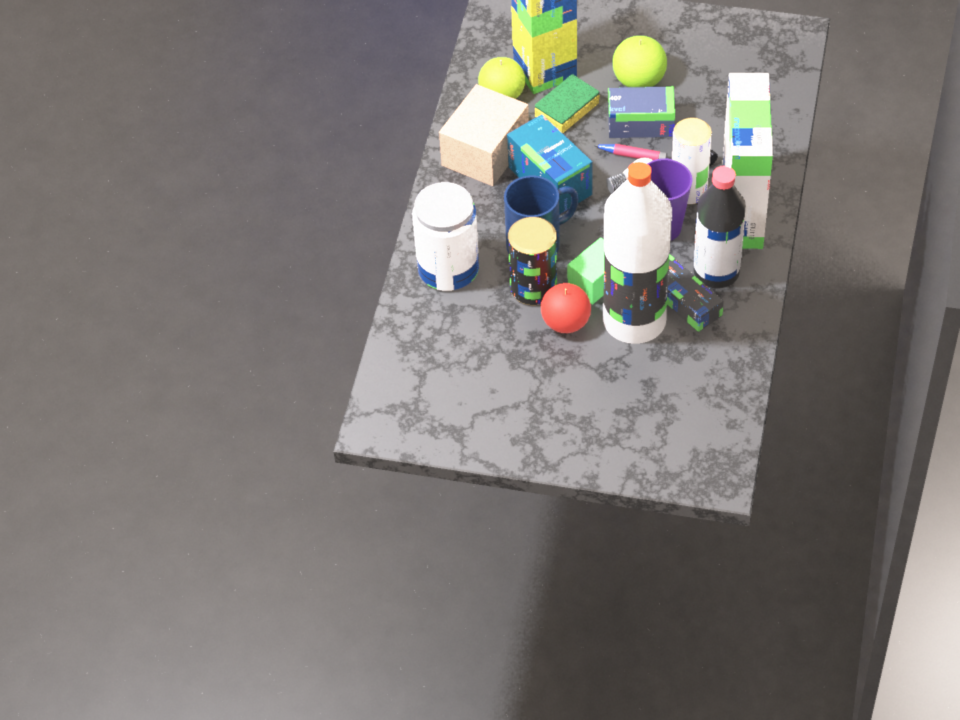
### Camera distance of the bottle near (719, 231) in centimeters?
300 cm.

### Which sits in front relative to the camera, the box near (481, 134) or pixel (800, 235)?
The box near (481, 134).

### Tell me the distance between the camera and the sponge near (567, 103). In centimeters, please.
328 cm.

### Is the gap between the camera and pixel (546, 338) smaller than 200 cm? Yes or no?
No.

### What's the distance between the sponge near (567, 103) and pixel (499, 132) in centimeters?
15 cm.

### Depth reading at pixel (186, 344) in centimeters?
389 cm.

